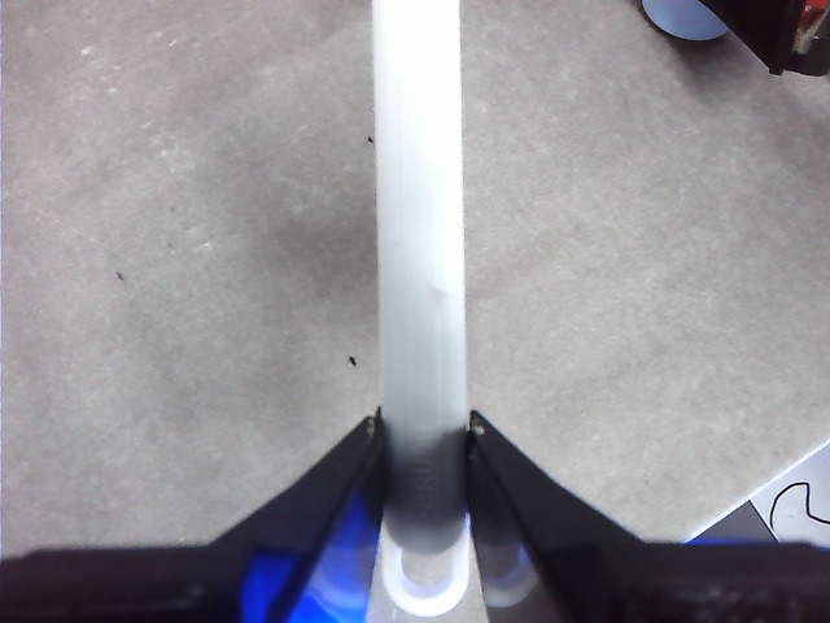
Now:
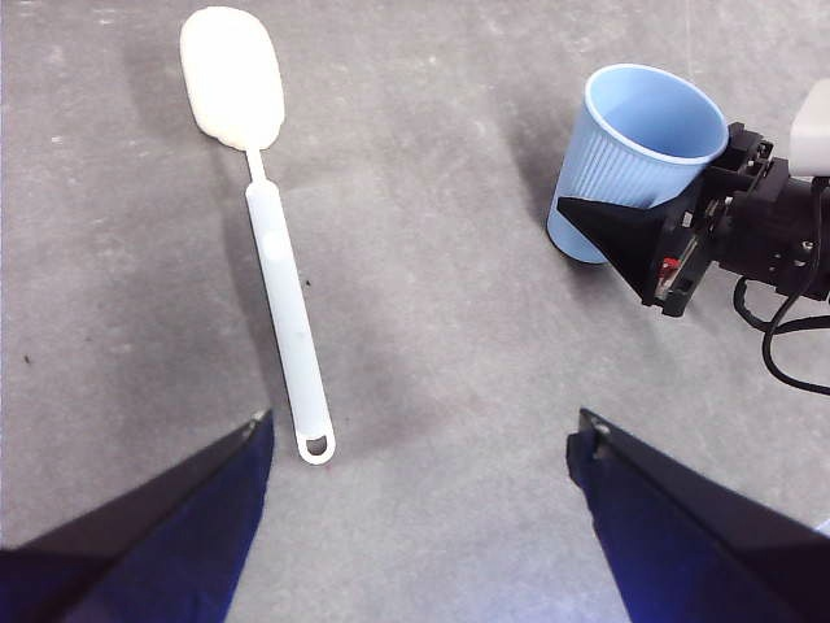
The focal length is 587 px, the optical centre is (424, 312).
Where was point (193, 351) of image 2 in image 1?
[271, 236]
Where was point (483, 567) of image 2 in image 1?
[618, 401]
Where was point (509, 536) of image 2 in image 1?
[642, 365]
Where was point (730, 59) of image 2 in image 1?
out of view
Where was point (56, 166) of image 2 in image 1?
[93, 78]
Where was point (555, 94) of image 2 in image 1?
out of view
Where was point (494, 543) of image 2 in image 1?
[627, 374]
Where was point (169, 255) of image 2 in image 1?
[223, 142]
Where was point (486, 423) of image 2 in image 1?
[598, 251]
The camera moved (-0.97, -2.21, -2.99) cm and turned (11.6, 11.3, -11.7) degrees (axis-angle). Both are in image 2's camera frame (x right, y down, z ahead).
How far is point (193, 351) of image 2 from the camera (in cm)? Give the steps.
Match in image 1: (271, 236)
Lens distortion: small
Corrected for the turn = (271, 236) rotated by (-11.6, -11.3, 11.7) degrees = (150, 310)
Shift in x = 150 - 193 = -43 px
Pixels from centre = 150 - 424 = -274 px
Depth = (focal length * move right - pixels from centre * move ahead) / shift = (587 * (-0.97) - (-274) * (-2.99)) / (-43) = (-569.39 - 819.26) / (-43) = -1388.65 / (-43) = 32.3 cm
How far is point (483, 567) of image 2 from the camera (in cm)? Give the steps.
Match in image 1: (618, 401)
Lens distortion: small
Corrected for the turn = (618, 401) rotated by (-11.6, -11.3, 11.7) degrees = (469, 548)
Shift in y = 548 - 567 = -19 px
Pixels from centre = 548 - 312 = 236 px
Depth = (focal length * move down - pixels from centre * move ahead) / shift = (587 * (-2.21) - 236 * (-2.99)) / (-19) = (-1297.27 - (-705.64)) / (-19) = -591.63 / (-19) = 31.1 cm
